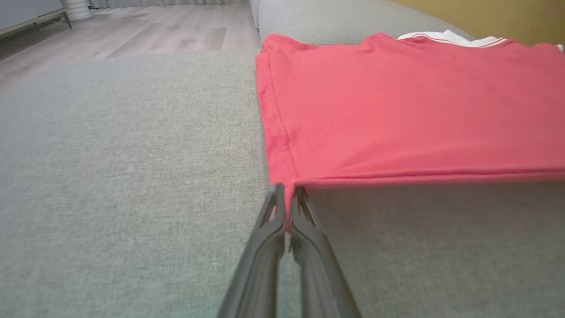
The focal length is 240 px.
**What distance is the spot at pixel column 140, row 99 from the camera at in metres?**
0.233

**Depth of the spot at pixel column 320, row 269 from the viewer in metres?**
0.064

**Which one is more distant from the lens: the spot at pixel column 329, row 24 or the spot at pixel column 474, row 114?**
spot at pixel column 329, row 24

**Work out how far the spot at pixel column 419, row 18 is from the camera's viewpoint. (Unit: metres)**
0.694

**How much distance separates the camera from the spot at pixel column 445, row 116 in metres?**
0.207

